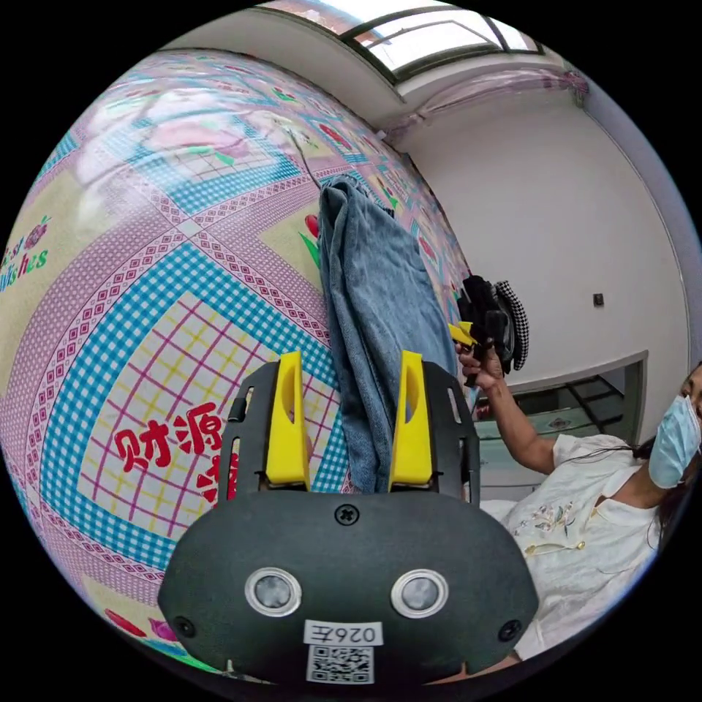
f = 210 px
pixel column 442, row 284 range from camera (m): 0.684
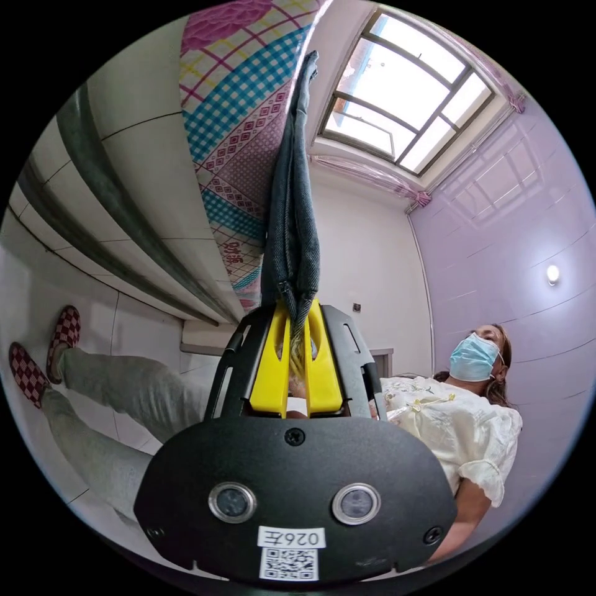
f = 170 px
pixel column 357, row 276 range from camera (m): 1.947
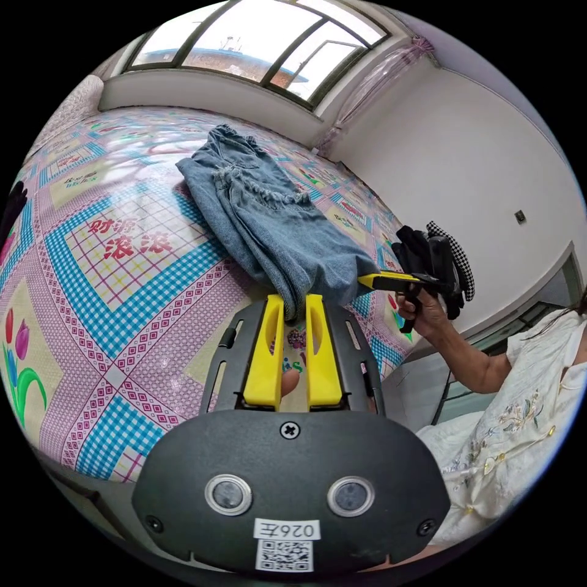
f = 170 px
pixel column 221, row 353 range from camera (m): 0.078
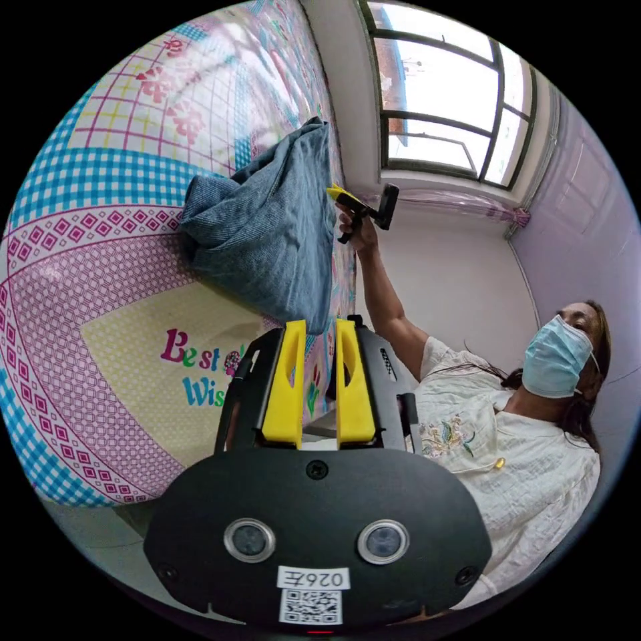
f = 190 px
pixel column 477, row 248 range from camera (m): 1.664
